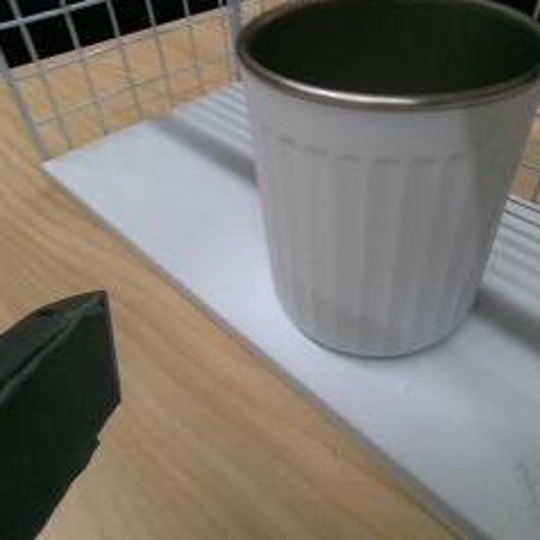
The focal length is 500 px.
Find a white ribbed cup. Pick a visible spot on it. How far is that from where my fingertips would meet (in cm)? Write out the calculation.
Where the fingertips would meet: at (351, 296), depth ≈ 11.2 cm
White ribbed cup: at (391, 175), depth ≈ 12.7 cm
Ahead = object depth − fingertip depth = 12.7 − 11.2 = 1.5 cm
Right of the fingertips ≈ 1.2 cm
Down from the fingertips ≈ -3.0 cm
Distance = √(ahead² + right² + down²) = √(1.5² + 1.2² + (-3.0)²) = 3.6 cm
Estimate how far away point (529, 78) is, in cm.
11.7
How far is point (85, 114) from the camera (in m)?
0.362
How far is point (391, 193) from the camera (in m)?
0.131
